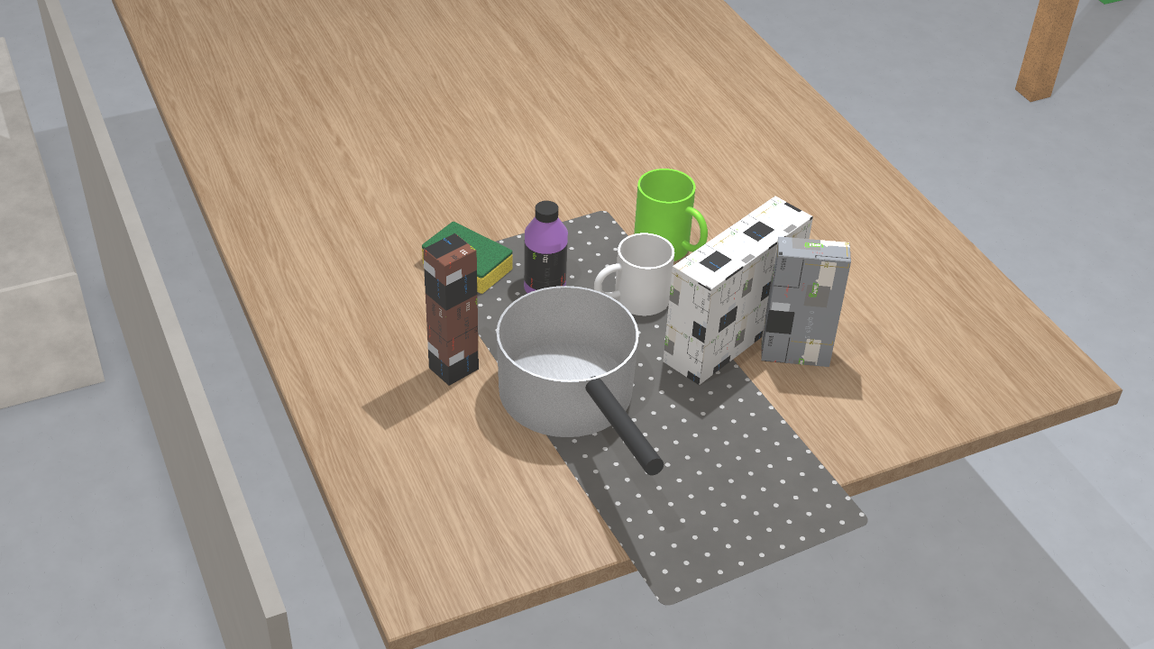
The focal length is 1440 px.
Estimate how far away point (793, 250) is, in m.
1.728
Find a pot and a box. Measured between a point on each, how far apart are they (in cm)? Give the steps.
Pot: pixel (571, 351), depth ≈ 183.3 cm
Box: pixel (727, 290), depth ≈ 172.6 cm
Offset in the image plane ≈ 20.1 cm
Depth offset = 183.3 - 172.6 = 10.7 cm
Straight-line distance = √(offset in the image plane² + depth offset²) = √(20.1² + 10.7²) = 22.8 cm
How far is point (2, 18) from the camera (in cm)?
360.9
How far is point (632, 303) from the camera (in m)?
1.883
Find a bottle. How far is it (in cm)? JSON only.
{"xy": [544, 249], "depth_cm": 185.3}
